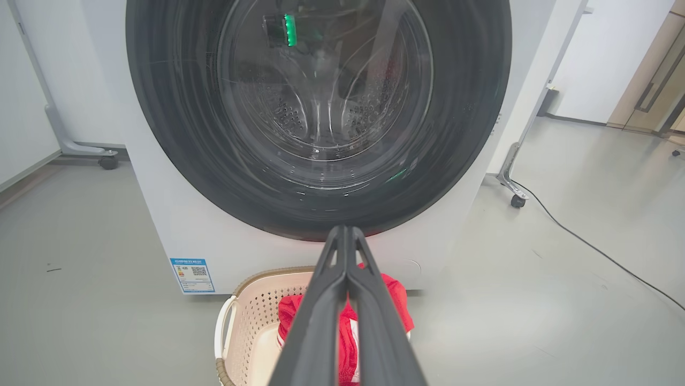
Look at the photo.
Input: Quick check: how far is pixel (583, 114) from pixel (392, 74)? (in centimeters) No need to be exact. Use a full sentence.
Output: The actual distance between pixel (583, 114) and pixel (392, 74) is close to 327cm.
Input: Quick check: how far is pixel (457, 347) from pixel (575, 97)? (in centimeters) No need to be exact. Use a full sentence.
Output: The actual distance between pixel (457, 347) and pixel (575, 97) is close to 305cm.
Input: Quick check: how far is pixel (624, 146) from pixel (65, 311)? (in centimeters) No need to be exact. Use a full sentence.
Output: The actual distance between pixel (624, 146) and pixel (65, 311) is close to 348cm.
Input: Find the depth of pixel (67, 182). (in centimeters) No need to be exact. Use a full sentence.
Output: Pixel (67, 182) appears at a camera distance of 82cm.
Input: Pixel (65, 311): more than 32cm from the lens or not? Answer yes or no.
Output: Yes
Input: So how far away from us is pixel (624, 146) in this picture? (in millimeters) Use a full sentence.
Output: The distance from the camera to pixel (624, 146) is 2132mm.
